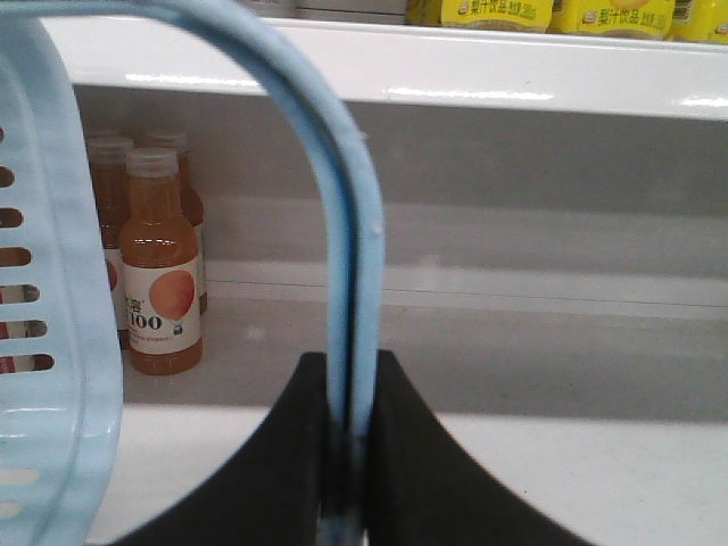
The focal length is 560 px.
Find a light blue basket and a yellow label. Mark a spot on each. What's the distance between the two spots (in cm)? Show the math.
Light blue basket: pixel (59, 418), depth ~ 23.7 cm
Yellow label: pixel (618, 17), depth ~ 31.8 cm
Difference across the image ~ 34.0 cm
Depth difference = 31.8 - 23.7 = 8.1 cm
Total distance = sqrt(difference across the image**2 + depth difference**2) = sqrt(34.0**2 + 8.1**2) = 35.0 cm
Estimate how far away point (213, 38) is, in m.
0.085
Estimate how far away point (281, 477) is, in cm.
6.9
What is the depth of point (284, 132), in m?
0.548
